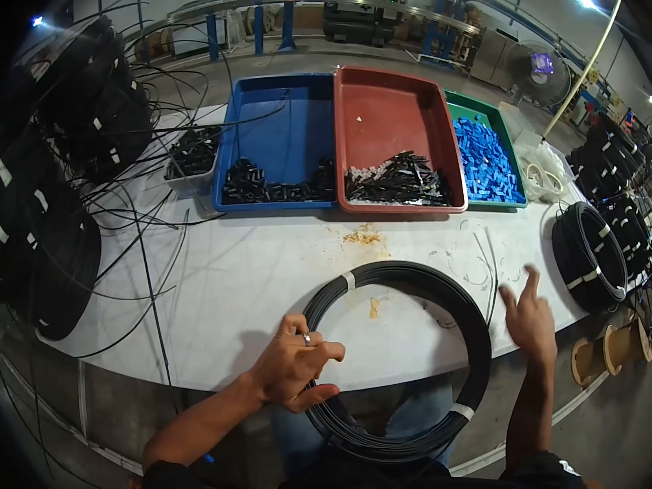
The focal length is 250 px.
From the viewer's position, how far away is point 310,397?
0.234 meters

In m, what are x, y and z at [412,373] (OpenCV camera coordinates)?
(0.123, 0.190, 0.319)

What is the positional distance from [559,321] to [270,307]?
0.579 meters

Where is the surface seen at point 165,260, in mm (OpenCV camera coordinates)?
(-295, 28, 389)

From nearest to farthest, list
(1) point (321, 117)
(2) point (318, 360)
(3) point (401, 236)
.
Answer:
1. (2) point (318, 360)
2. (3) point (401, 236)
3. (1) point (321, 117)

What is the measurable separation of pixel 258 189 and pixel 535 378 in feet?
1.792

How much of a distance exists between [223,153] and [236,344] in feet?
1.115

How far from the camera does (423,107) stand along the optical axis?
20.15 inches

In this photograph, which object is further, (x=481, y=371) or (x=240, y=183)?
(x=240, y=183)

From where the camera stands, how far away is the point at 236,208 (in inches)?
16.63

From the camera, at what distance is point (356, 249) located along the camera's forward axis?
422mm

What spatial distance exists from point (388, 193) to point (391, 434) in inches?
20.37

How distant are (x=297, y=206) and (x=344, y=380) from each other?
294mm

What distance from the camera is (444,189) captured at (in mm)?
475

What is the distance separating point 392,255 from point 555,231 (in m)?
0.472

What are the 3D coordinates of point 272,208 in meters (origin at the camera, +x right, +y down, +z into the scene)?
(-0.094, -0.063, 0.435)

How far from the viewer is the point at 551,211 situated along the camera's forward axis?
0.514 meters

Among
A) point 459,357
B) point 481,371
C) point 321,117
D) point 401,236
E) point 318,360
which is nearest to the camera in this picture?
point 318,360

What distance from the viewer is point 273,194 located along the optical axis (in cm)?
44.7

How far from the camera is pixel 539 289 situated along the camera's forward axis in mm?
388

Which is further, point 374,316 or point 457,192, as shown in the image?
point 457,192

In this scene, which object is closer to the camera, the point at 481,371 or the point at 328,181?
the point at 481,371

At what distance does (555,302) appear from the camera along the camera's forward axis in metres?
0.363
